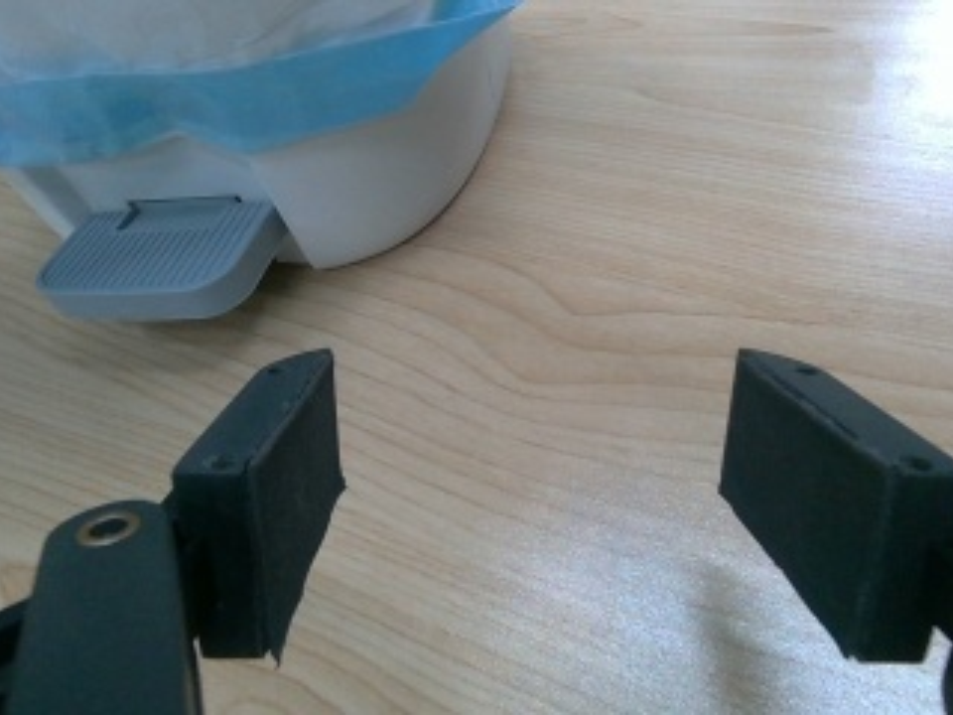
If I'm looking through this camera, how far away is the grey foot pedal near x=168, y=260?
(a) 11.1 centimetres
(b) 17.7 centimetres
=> b
